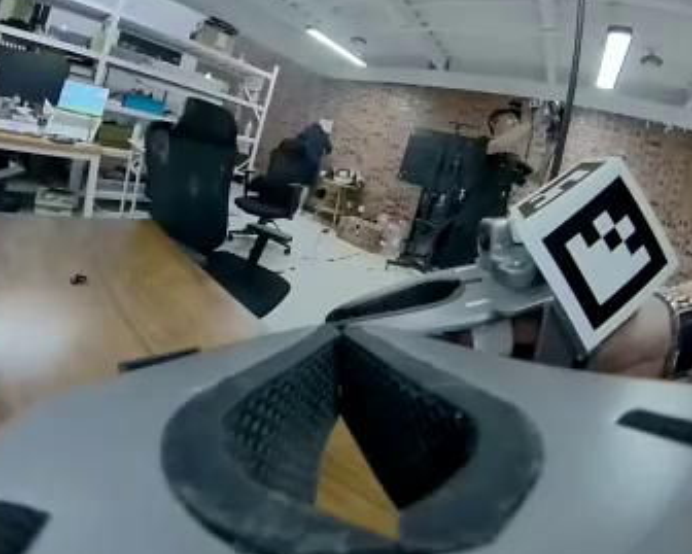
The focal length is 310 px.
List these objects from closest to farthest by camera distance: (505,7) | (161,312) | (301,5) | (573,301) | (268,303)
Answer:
(573,301) < (161,312) < (268,303) < (505,7) < (301,5)

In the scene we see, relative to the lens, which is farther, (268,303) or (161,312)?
(268,303)

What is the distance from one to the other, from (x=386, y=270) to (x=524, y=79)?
10.225ft

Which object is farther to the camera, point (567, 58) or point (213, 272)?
point (567, 58)

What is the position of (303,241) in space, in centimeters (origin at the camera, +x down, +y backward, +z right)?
(-40.9, -371.4, -50.6)

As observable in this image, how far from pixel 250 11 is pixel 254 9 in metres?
0.067

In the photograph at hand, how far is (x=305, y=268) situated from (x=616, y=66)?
11.099ft

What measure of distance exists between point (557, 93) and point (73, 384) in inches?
178.81

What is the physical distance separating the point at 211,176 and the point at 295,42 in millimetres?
3885

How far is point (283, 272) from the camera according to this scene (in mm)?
2773

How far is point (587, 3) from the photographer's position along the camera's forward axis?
1501 mm

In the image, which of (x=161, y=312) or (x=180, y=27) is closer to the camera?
(x=161, y=312)

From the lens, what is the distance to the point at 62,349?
370 millimetres

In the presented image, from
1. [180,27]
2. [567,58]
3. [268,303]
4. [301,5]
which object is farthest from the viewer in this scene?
[180,27]

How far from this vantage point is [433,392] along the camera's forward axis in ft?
0.266

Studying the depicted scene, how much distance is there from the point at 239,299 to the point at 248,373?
3.835 ft

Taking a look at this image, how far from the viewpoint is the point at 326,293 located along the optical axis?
266.9cm

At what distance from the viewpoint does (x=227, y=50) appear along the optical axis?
2576 millimetres

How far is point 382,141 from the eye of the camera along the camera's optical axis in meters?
4.392

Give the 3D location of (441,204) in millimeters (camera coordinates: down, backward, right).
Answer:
(-821, -3554, 1149)

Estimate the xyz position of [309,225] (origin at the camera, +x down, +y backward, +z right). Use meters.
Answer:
(-0.726, -4.414, -0.518)

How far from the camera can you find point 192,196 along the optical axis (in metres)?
1.202

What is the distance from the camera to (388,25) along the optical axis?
3.023 meters
